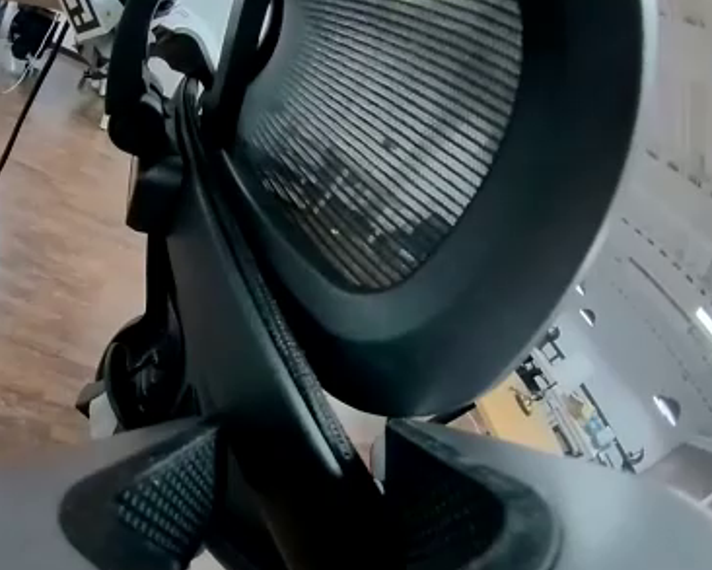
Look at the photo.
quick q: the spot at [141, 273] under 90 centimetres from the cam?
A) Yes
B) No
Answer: B
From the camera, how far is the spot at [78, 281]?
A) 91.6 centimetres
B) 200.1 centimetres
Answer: A
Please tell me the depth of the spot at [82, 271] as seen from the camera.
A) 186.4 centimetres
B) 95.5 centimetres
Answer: B
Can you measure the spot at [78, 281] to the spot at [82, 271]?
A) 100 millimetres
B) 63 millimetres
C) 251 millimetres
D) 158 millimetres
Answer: B
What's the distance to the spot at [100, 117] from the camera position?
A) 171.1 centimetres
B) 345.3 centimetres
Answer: A
